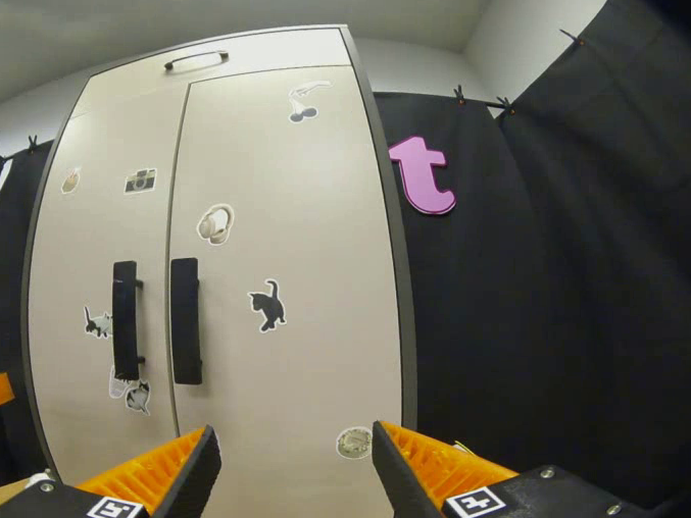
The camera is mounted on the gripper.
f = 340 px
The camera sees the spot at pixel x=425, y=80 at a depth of 49.6 inches.
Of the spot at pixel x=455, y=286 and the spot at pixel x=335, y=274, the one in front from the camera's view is the spot at pixel x=335, y=274.
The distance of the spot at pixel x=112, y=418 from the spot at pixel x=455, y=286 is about 31.1 inches.
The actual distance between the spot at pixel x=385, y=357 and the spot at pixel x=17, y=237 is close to 43.0 inches.
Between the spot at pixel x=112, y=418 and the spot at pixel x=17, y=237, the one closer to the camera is the spot at pixel x=112, y=418.
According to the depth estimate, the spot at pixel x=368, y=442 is 13.5 inches from the camera.
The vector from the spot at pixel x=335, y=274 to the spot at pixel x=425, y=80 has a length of 53.3 inches.
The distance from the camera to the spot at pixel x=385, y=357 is 14.4 inches.
